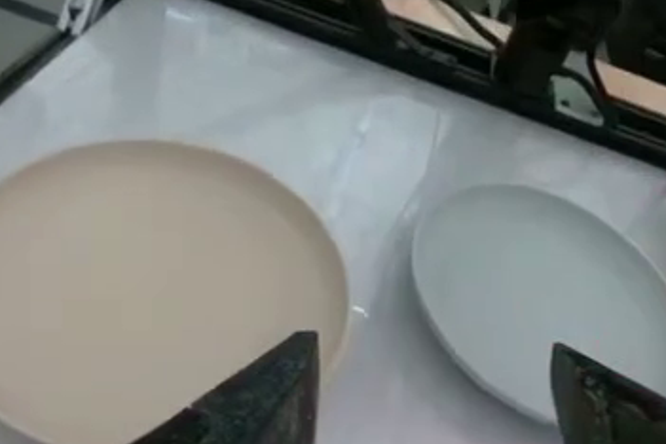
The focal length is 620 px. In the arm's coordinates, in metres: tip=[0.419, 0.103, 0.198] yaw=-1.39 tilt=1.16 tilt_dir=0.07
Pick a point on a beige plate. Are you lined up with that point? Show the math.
Beige plate: pixel (139, 264)
Spot straight below the gripper: below the picture
Gap right in the picture ≈ -0.094 m
Gap up in the picture ≈ 0.166 m
Picture right, in the arm's axes = (cos(yaw), sin(yaw)) = (cos(-1.39), sin(-1.39)) = (0.180, -0.984)
Picture up, in the arm's axes = (-sin(yaw), cos(yaw)) = (0.984, 0.180)
Move = gap right · picture right + gap up · picture up = -0.094 · (0.180, -0.984) + 0.166 · (0.984, 0.180) = (0.146, 0.122) m
Target = tip + move = (0.419, 0.103) + (0.146, 0.122) = (0.565, 0.225) m
Distance to move = √(0.146² + 0.122²) = 0.190 m
Lined up (within 0.02 m)? 0.190 ≥ 0.02, so no
